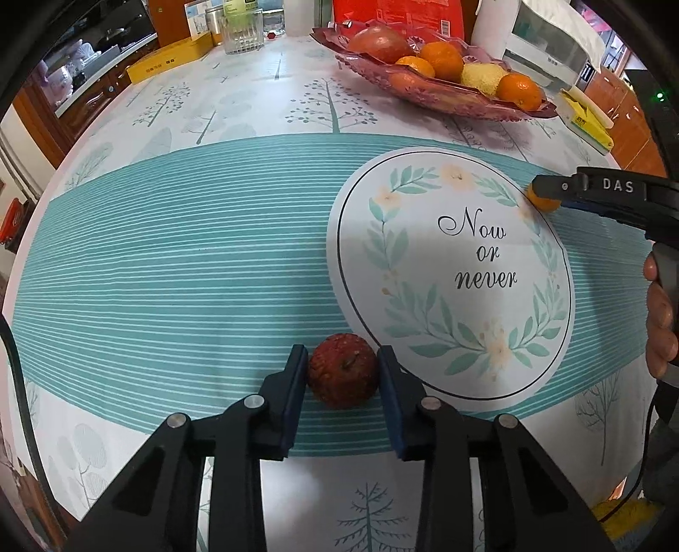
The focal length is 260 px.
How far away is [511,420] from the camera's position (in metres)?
0.061

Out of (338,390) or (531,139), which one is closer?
(338,390)

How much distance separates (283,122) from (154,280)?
172 millimetres

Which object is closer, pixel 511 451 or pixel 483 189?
pixel 511 451

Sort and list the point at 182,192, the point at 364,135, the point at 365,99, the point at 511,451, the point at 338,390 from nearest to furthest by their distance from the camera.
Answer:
the point at 511,451
the point at 338,390
the point at 182,192
the point at 364,135
the point at 365,99

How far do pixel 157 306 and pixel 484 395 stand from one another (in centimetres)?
20.2

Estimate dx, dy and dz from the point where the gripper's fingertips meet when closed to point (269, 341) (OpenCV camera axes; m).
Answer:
(-0.035, -0.007, 0.000)

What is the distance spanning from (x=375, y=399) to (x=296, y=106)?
0.848ft

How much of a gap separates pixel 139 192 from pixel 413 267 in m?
0.231

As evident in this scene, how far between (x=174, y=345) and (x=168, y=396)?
3.0 cm

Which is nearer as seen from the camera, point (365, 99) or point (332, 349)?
point (332, 349)

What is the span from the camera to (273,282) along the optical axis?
143 mm

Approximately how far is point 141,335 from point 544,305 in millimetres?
270

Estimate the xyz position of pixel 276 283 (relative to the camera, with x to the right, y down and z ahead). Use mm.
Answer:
(-34, -2, 142)

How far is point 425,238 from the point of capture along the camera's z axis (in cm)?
15.7

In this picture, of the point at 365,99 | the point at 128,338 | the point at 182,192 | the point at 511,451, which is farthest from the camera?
the point at 365,99

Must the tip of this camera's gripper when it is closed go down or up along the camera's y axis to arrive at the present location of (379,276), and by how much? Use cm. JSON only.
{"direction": "up", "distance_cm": 4.1}

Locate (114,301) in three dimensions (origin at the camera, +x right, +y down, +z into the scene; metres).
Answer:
(-0.156, 0.009, 0.133)

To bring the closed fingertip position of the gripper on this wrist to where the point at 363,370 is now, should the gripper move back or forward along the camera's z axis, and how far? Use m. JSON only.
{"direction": "back", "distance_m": 0.030}

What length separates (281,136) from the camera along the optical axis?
0.625 feet

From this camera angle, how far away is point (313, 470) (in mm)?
107

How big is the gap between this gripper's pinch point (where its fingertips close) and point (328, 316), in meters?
0.021

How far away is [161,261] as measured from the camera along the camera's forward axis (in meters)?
0.144

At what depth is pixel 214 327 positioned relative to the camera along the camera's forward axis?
0.432 ft

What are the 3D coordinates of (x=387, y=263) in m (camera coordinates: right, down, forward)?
(0.029, -0.014, 0.149)

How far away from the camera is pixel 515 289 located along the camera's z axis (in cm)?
14.7

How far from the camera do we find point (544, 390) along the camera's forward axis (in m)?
0.122
